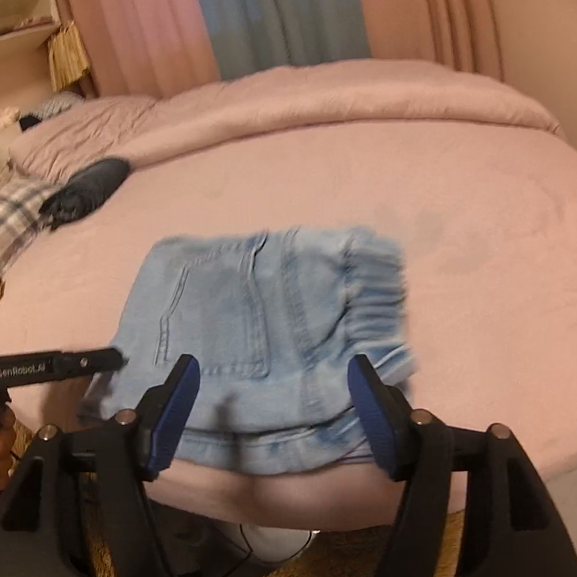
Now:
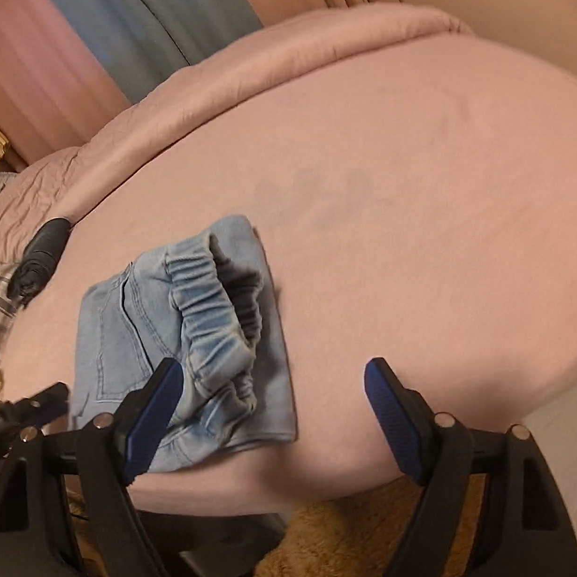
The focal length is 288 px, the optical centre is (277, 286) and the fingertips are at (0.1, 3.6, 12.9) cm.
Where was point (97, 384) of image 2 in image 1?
[157, 347]
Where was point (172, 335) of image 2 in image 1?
[325, 327]
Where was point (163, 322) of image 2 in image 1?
[315, 309]
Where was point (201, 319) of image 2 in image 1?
[367, 321]
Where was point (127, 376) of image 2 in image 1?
[223, 353]
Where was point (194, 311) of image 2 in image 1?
[368, 311]
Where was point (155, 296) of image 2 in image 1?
[319, 280]
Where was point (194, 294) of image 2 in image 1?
[371, 294]
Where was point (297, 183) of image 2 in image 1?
[420, 222]
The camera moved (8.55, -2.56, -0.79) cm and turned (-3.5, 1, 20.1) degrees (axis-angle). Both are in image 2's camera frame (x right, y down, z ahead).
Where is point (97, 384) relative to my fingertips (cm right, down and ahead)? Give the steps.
Same point in image 1: (157, 347)
Lens distortion: too large to triangulate
Depth by eye ~ 19.9 cm
Right of the camera ~ -15.3 cm
Down from the camera ~ 8.3 cm
From the fingertips = (right, down, depth) - fingertips = (-15.3, 8.3, 19.9) - (0.1, 3.6, 12.9) = (-15.4, 4.7, 7.0) cm
Between the fingers? no
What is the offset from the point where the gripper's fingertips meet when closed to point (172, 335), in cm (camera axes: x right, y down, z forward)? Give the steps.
Same point in image 1: (325, 327)
Lens distortion: small
With the camera's turn undone = (325, 327) rotated by (3.5, -1, -20.1) degrees = (328, 292)
Shift in x = 328 - 172 = 156 px
Pixels from centre = 328 - 277 = 51 px
Depth = (focal length * move right - pixels from centre * move ahead) / shift = (288 * 8.55 - 51 * (-0.79)) / 156 = (2462.4 - (-40.29)) / 156 = 2502.69 / 156 = 16.0 cm
Right of the camera ~ -6.2 cm
Down from the camera ~ 2.8 cm
From the fingertips = (right, down, depth) - fingertips = (-6.2, 2.8, 16.0) - (0.1, 3.6, 12.9) = (-6.3, -0.8, 3.1) cm
Between the fingers? no
